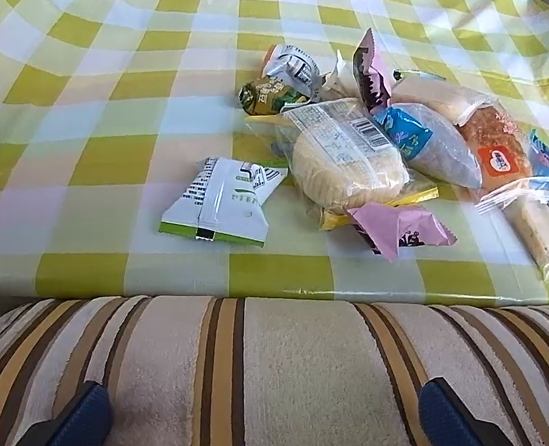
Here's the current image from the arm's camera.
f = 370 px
[INFO] farthest of the spot at pixel column 289, row 206 and the spot at pixel column 187, row 95: spot at pixel column 187, row 95
[INFO] the spot at pixel column 246, row 64 range from camera (centimeters): 36.0
[INFO] true distance the spot at pixel column 289, row 206 to the spot at pixel column 246, row 64 (centimeters): 20.3
